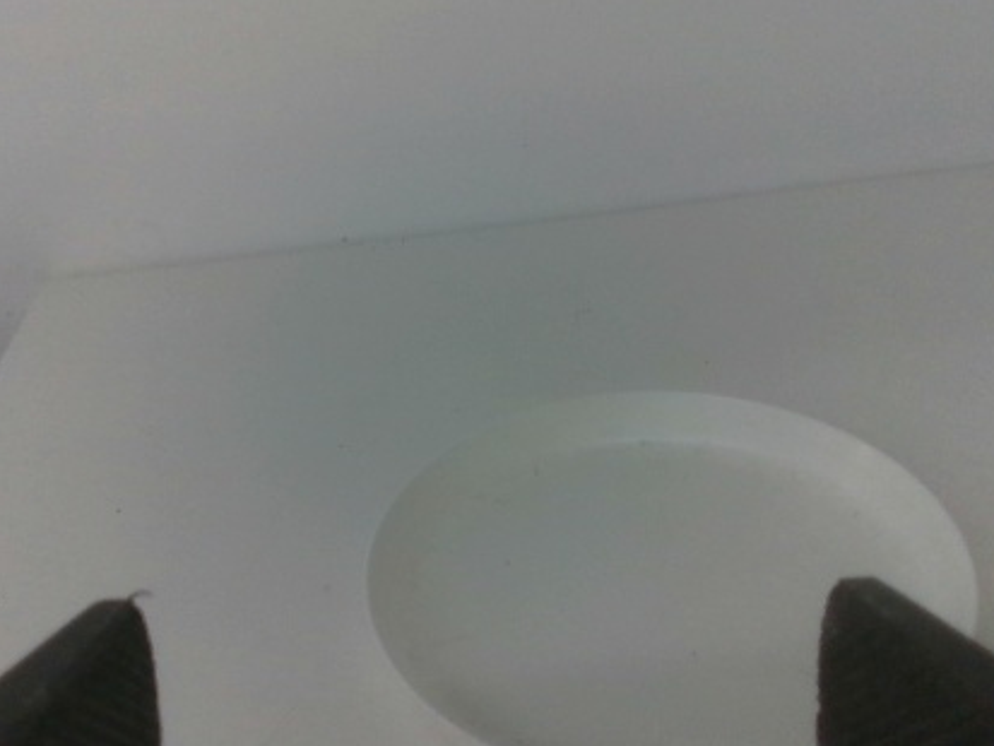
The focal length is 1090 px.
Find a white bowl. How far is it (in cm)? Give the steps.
Pixel: (670, 588)
Edges: (369, 590), (975, 590)
Apparent size = 975 − 369 = 606 px
True size ≈ 17.8 cm
Distance from the camera = focal length × true size / apparent size = 1090 × 17.8 / 606 = 32.0 cm
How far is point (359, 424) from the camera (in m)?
0.45
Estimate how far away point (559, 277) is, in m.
0.55
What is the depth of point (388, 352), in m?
0.50
